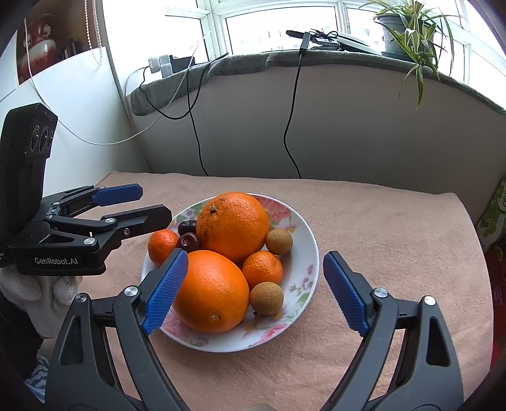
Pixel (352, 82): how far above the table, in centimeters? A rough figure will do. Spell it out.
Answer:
thirteen centimetres
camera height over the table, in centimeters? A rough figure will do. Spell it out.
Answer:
eighteen centimetres
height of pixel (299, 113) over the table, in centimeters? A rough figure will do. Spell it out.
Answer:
six centimetres
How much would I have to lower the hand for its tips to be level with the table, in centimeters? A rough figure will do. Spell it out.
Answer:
seven centimetres
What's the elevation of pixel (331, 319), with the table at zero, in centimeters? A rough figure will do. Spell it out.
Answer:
zero centimetres
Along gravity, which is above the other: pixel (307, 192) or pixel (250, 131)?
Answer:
pixel (250, 131)
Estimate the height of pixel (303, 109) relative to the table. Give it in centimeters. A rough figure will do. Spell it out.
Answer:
seven centimetres
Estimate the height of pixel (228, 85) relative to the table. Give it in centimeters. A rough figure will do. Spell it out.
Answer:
thirteen centimetres
